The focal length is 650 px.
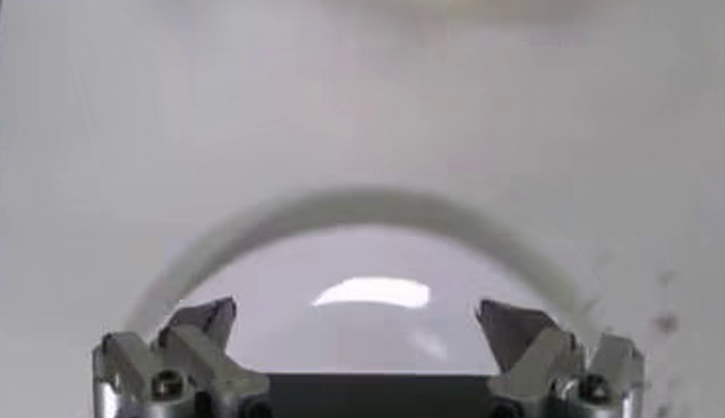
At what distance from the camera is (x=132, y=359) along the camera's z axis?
160mm

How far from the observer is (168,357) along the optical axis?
174 millimetres

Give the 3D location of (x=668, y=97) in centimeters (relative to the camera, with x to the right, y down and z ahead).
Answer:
(19.9, -7.3, 42.5)

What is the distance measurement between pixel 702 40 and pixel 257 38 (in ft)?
0.96

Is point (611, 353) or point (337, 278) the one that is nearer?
point (611, 353)

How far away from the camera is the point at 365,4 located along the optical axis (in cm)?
40.7

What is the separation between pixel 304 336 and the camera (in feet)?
1.29

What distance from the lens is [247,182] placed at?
1.301 feet

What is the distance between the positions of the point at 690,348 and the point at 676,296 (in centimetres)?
3.3

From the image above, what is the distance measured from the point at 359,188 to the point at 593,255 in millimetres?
154

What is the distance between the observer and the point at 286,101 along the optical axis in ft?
1.31

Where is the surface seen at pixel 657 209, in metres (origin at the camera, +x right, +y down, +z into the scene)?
(0.187, 0.000, 0.422)

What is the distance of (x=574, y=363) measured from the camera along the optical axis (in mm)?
181

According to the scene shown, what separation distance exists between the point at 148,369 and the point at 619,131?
13.90 inches

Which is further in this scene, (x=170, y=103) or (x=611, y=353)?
(x=170, y=103)

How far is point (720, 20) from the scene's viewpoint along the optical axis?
430 millimetres
